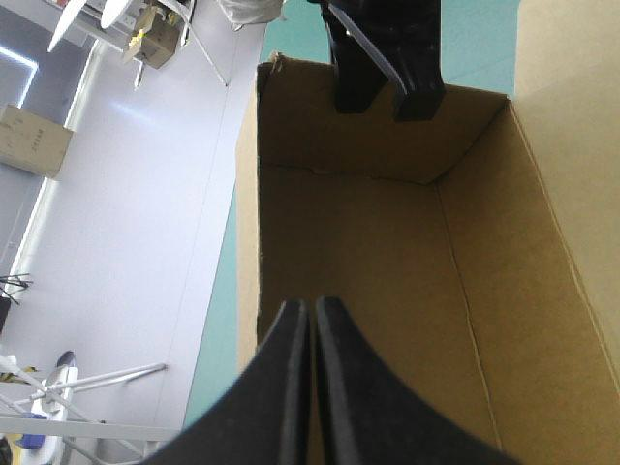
### Give me the difference in range between point (108, 289) and point (275, 399), the first being farther.
3.43 meters

### Now find how far point (102, 322) is from point (108, 289).
0.24 meters

### Ranking point (127, 281) and point (16, 102) by distance from the camera, which comes out farther?
point (16, 102)

